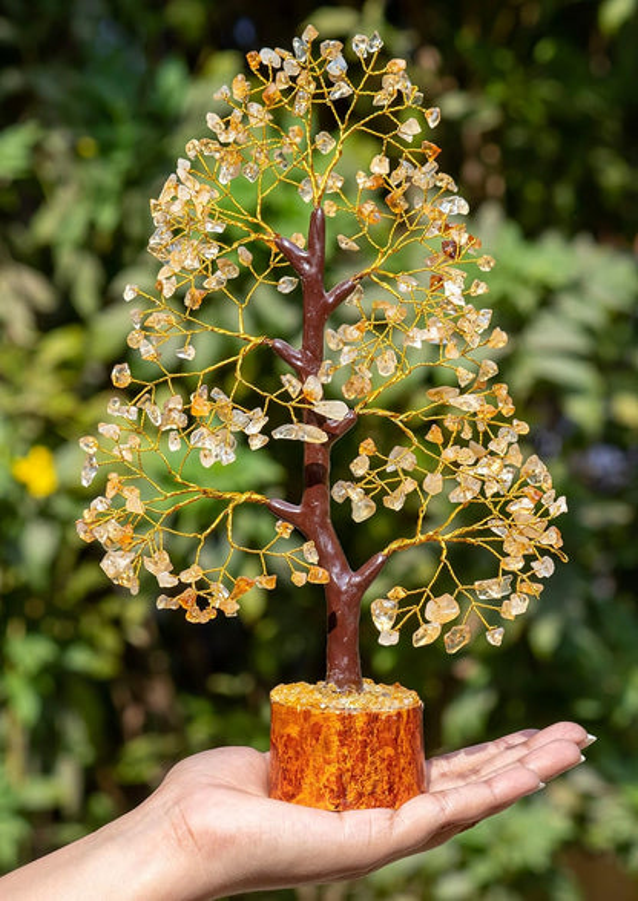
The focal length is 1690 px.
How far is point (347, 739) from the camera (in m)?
0.607
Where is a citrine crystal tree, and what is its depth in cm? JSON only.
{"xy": [322, 371], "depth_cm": 61.2}
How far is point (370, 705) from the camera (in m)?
0.616
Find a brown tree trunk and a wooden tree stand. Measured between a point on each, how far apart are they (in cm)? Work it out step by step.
Brown tree trunk: at (319, 465), depth ~ 63.3 cm
Wooden tree stand: at (345, 745), depth ~ 60.7 cm
Gap in the image plane ~ 10.1 cm
Depth gap = 63.3 - 60.7 = 2.6 cm
Total distance = sqrt(gap in the image plane**2 + depth gap**2) = sqrt(10.1**2 + 2.6**2) = 10.4 cm
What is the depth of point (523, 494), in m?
0.630
